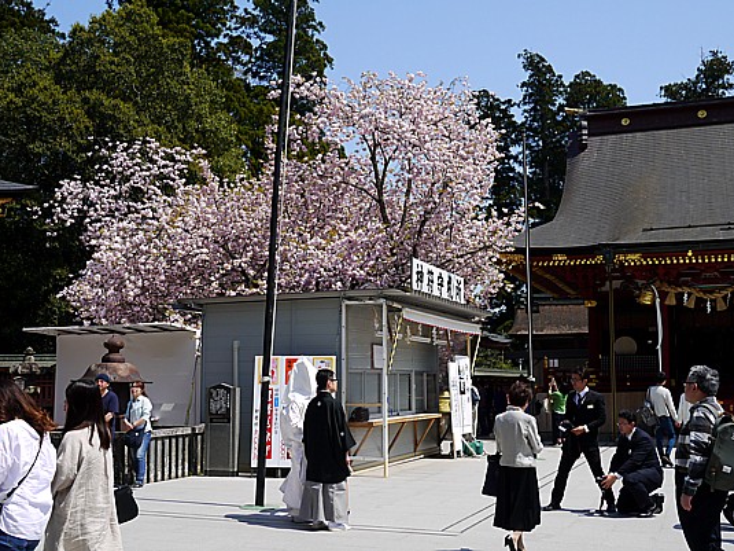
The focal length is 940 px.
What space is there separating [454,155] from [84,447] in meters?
19.8

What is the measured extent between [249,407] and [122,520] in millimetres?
9301

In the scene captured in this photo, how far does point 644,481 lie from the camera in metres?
11.0

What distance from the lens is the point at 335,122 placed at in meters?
24.9

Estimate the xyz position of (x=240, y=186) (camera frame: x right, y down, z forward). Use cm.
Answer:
(-356, -252, 2647)

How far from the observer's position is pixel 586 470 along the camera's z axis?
16586mm

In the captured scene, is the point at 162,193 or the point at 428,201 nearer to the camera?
the point at 428,201

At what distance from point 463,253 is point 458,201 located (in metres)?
1.41

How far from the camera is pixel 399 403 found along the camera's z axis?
17745mm

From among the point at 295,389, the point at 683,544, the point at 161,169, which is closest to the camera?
the point at 683,544

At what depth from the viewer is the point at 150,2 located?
43.3 m

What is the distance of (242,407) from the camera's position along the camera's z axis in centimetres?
1546

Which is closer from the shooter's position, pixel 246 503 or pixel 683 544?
pixel 683 544

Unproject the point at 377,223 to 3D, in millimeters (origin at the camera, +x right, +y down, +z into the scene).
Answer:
(278, -1325, 23897)

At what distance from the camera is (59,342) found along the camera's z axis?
720 inches

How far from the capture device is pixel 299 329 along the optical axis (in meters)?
15.3

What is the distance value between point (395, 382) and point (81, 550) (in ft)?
40.2

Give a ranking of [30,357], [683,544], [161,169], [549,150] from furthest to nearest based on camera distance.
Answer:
[549,150]
[161,169]
[30,357]
[683,544]

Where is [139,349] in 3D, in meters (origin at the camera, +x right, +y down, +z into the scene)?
(-4.26, 1.39, 17.52)

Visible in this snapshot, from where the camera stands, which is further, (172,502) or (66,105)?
(66,105)

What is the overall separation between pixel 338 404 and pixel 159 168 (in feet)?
68.5

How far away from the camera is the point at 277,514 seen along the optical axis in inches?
441

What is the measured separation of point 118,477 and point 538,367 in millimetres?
32097
